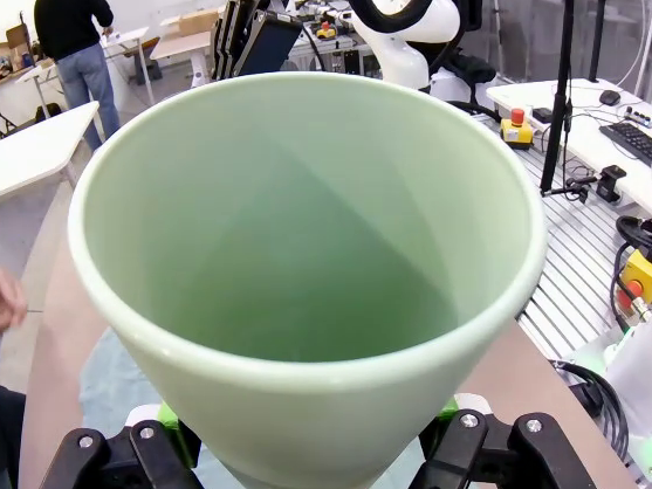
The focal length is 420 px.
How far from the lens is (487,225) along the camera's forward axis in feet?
0.282

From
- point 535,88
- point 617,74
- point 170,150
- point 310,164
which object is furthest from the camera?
point 617,74

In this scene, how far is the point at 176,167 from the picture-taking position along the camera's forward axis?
0.094 m

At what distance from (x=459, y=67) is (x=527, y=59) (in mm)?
1739

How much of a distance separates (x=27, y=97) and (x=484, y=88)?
4.152 meters

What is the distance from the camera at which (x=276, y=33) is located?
0.254 meters

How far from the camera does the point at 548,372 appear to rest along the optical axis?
0.391 m

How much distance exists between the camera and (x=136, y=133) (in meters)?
0.081

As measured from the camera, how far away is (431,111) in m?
0.091

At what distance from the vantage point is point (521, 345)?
1.387 ft

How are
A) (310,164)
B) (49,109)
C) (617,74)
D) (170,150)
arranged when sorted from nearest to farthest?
(170,150), (310,164), (617,74), (49,109)

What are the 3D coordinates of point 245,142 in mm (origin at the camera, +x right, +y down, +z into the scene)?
(-20, -26, 103)

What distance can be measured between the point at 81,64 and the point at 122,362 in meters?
2.766

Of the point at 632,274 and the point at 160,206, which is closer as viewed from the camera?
the point at 160,206

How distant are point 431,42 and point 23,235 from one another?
2885 millimetres

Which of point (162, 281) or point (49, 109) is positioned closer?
point (162, 281)

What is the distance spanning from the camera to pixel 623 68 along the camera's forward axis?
243.6cm

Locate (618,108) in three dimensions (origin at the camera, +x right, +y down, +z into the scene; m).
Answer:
(0.941, -0.441, 1.092)

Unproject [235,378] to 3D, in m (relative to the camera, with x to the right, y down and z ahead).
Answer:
(-0.011, 0.016, 0.049)

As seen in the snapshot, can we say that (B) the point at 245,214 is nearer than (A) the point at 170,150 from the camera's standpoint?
No

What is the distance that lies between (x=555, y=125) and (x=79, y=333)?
830 millimetres

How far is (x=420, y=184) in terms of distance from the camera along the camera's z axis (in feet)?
0.334

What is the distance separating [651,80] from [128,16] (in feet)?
17.806
